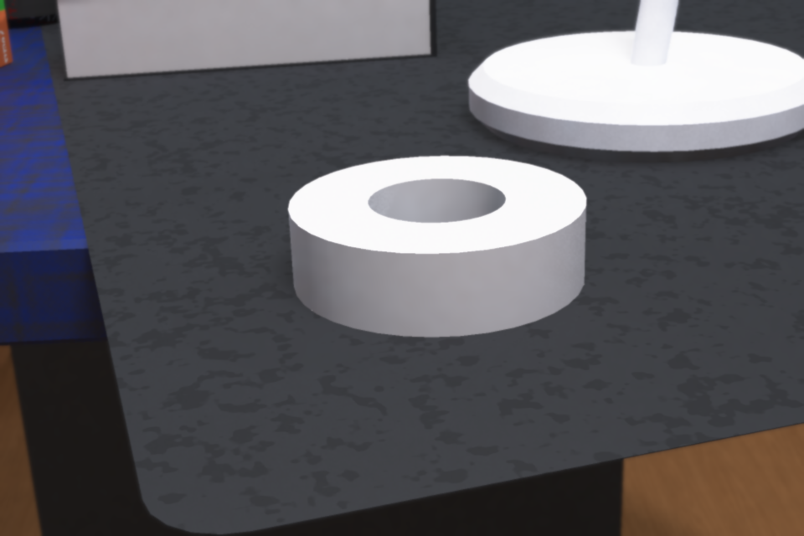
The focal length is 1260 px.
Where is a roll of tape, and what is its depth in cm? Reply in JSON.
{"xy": [438, 260], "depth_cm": 26.0}
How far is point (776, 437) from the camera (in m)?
1.857
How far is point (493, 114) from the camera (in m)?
0.396
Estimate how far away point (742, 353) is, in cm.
25.4
